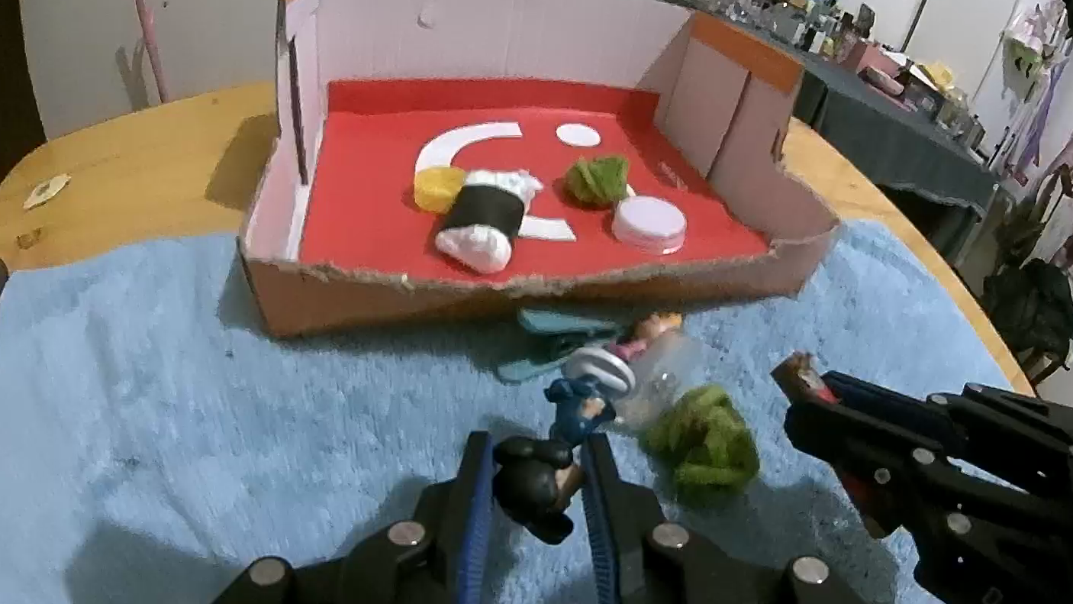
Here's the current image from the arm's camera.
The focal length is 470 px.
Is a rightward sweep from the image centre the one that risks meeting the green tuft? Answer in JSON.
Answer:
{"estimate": "yes"}
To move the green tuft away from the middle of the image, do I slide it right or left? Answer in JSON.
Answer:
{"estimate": "right"}
